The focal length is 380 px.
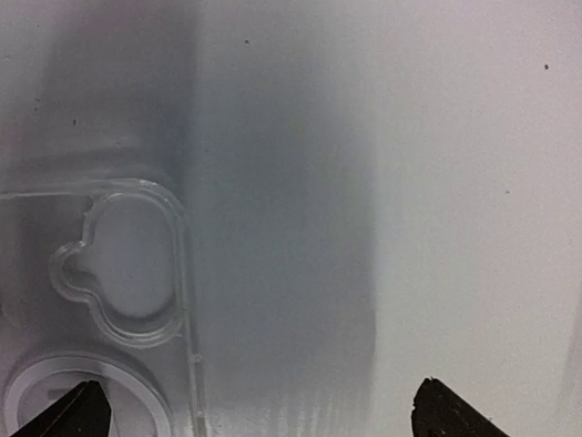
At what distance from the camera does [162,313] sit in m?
0.101

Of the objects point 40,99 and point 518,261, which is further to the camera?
point 518,261

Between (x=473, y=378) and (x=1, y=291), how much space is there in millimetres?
183

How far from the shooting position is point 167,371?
102 mm

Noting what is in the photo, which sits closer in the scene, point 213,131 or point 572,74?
point 213,131

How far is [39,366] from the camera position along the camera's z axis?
0.291ft

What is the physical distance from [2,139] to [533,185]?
207mm

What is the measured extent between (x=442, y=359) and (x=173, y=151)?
0.126m

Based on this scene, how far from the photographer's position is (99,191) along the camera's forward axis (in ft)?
0.309

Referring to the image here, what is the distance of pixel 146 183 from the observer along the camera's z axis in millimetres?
99

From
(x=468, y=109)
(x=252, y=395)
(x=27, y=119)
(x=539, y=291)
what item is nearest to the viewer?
(x=27, y=119)

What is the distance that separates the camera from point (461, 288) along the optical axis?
0.139 m

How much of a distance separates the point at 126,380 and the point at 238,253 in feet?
0.170

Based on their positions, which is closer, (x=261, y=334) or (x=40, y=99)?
(x=40, y=99)

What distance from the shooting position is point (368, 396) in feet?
0.415

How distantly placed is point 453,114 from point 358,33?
0.048 metres

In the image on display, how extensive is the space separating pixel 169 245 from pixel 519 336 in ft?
0.534

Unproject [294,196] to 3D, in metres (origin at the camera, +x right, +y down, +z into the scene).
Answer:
(0.001, -0.006, 0.113)

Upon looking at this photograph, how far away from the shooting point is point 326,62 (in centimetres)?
11.5

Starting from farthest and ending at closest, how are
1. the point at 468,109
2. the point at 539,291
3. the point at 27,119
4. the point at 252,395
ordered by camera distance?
the point at 539,291, the point at 468,109, the point at 252,395, the point at 27,119

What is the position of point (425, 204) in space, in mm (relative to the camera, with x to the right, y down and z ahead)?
(48, -5, 130)

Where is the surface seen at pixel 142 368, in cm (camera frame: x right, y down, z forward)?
(-4.3, 4.5, 10.0)

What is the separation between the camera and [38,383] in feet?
0.291
